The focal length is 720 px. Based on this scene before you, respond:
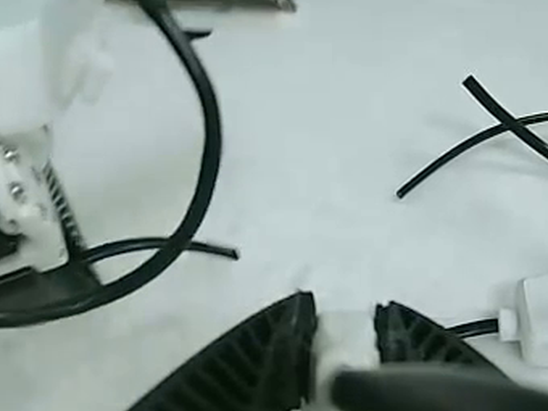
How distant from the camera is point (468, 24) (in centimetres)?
41.0

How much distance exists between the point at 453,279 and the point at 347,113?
119 mm

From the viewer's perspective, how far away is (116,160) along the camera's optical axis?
0.362 m

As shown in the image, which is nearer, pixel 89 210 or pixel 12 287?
pixel 12 287

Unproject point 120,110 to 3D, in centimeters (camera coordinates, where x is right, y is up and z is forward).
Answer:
(-7.9, 4.9, 39.2)

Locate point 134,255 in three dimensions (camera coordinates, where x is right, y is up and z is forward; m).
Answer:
(-0.057, -0.021, 0.314)

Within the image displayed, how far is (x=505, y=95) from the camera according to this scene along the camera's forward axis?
356 millimetres

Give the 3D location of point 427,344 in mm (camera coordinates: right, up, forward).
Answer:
(25, -23, 118)

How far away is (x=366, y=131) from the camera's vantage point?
1.151ft

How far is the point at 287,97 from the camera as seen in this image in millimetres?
381

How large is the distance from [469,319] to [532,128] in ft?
0.393

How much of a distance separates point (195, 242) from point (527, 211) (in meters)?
0.140

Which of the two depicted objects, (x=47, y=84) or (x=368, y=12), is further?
(x=368, y=12)

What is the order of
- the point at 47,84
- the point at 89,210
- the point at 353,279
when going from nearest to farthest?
the point at 47,84, the point at 353,279, the point at 89,210

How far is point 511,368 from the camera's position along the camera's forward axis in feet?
0.803

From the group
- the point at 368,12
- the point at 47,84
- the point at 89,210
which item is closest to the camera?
the point at 47,84

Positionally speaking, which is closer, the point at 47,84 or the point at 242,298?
the point at 47,84

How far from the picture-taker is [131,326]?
11.25 inches

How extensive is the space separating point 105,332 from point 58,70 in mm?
145

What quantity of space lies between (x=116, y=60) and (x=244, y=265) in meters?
0.184

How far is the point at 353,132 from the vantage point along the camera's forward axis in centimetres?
35.1

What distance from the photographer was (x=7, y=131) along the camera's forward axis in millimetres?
165

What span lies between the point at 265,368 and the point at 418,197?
8.38 inches
